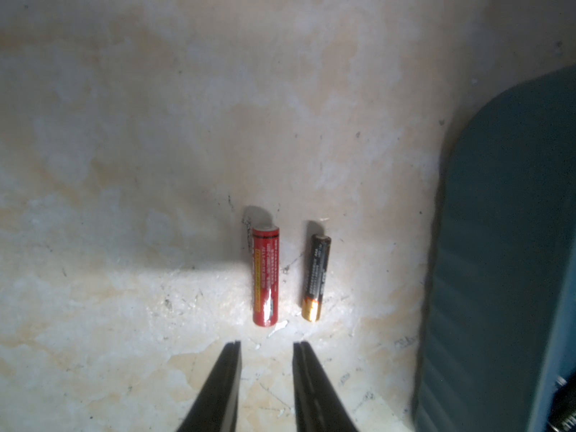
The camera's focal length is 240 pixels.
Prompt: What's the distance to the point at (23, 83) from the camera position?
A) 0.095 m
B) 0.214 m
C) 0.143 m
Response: A

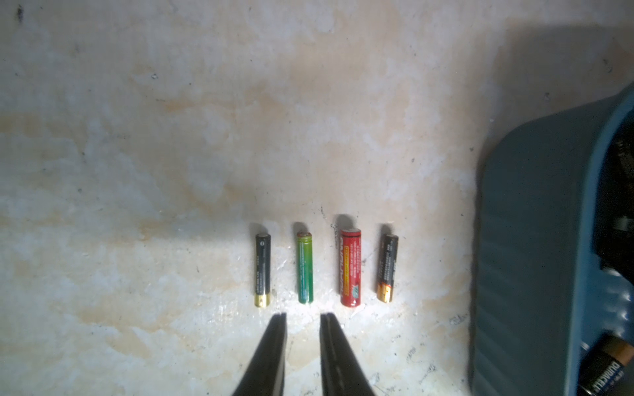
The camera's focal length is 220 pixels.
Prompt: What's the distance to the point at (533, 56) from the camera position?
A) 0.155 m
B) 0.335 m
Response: A

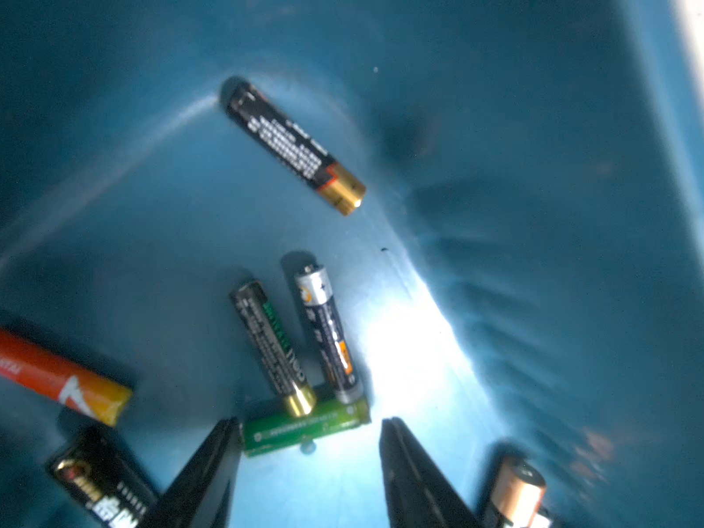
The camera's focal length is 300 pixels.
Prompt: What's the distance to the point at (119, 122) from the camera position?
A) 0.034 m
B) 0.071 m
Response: B

